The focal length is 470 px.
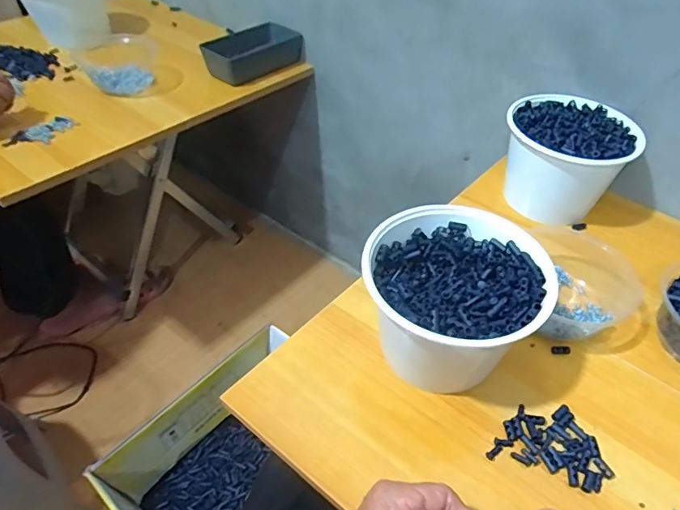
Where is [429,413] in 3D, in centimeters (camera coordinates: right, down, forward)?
(8.4, 14.9, 43.0)

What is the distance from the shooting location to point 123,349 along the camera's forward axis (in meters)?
1.18

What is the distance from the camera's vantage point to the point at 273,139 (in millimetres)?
1172

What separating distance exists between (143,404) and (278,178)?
63.2cm

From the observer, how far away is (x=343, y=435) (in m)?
0.42

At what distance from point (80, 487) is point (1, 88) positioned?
67.0 centimetres

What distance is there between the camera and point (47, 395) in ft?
3.39

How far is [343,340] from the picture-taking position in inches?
19.44

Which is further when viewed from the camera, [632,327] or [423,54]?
[423,54]

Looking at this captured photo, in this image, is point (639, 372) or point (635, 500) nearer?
point (635, 500)

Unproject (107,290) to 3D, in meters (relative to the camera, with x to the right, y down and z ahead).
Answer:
(-0.532, 0.086, 1.132)

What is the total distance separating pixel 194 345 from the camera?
1114mm

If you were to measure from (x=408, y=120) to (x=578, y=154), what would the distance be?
1.253ft

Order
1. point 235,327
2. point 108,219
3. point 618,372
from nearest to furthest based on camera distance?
point 618,372, point 235,327, point 108,219

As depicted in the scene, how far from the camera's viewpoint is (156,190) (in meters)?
1.00

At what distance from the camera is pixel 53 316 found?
1080 millimetres

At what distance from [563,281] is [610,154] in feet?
0.55

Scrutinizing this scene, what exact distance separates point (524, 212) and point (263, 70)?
1.892 ft

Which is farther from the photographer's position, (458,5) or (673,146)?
(458,5)

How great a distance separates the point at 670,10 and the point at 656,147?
16.8cm

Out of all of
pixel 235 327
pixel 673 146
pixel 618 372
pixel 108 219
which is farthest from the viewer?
pixel 108 219

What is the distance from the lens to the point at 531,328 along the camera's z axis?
0.36 metres

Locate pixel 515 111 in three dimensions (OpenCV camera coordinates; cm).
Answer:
(23.2, -18.8, 62.5)
